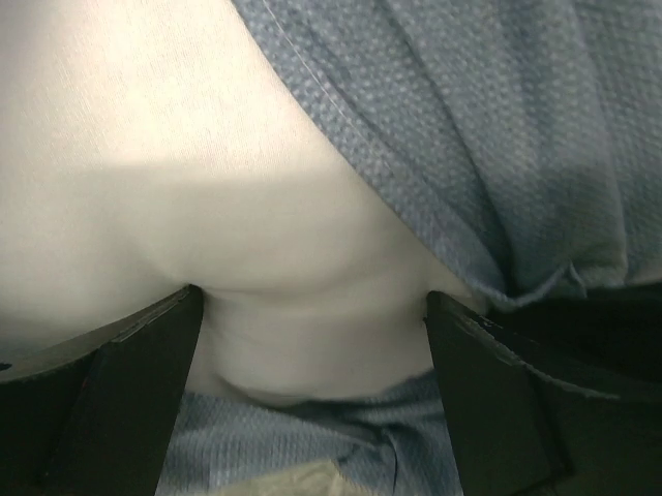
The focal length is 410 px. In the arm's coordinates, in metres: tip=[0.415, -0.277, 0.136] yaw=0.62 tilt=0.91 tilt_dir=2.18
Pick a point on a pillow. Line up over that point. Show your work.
Pillow: at (208, 186)
Where the gripper would land: (313, 298)
Gap right in the picture ≈ -0.031 m
Gap up in the picture ≈ 0.036 m
Picture right, in the arm's axes = (cos(yaw), sin(yaw)) = (cos(0.62), sin(0.62)) = (0.814, 0.581)
Picture up, in the arm's axes = (-sin(yaw), cos(yaw)) = (-0.581, 0.814)
Move = gap right × picture right + gap up × picture up = -0.031 × (0.814, 0.581) + 0.036 × (-0.581, 0.814) = (-0.046, 0.011) m
Goal = tip + move = (0.415, -0.277) + (-0.046, 0.011) = (0.369, -0.266) m
Distance to move = √((-0.046)² + 0.011²) = 0.047 m
Lined up to begin with (within 0.02 m)? 0.047 ≥ 0.02, so no
